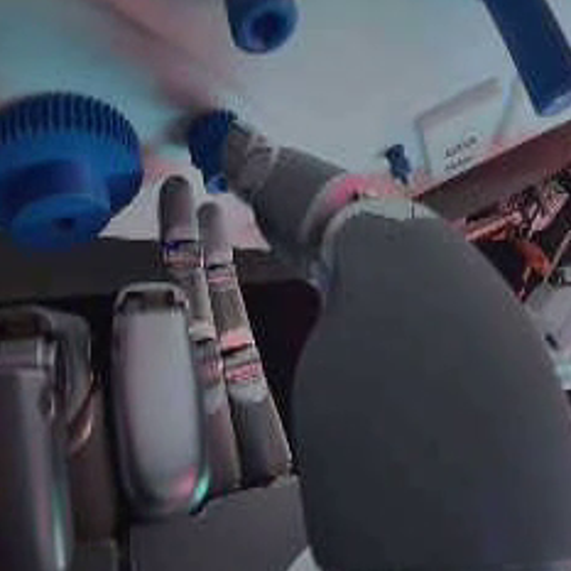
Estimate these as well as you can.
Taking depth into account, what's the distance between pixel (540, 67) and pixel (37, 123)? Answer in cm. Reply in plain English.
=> Approximately 13.9 cm.
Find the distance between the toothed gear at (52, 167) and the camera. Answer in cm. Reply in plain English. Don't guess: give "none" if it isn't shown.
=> 8.7 cm, roughly.
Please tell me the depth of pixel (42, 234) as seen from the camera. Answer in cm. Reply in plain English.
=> Roughly 10.2 cm.
